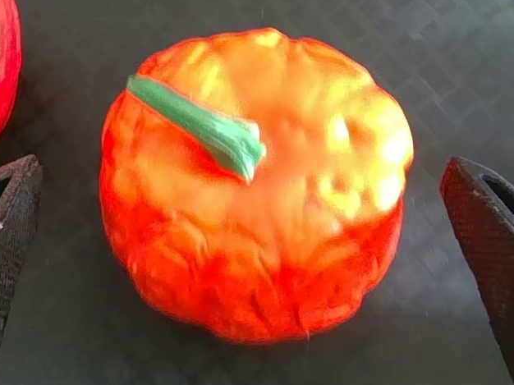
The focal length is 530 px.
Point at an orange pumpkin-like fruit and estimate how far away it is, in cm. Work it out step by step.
Pixel: (252, 187)
Opposite edges: (100, 158), (402, 211)
Apparent size = √((402 - 100)² + (211 - 158)²) = 307 px
Physical size ≈ 6.7 cm
Depth = focal length · physical size / apparent size = 530 · 6.7 / 307 = 11.6 cm
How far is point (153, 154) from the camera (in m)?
0.112
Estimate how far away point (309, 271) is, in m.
0.107
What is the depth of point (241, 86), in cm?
11.4
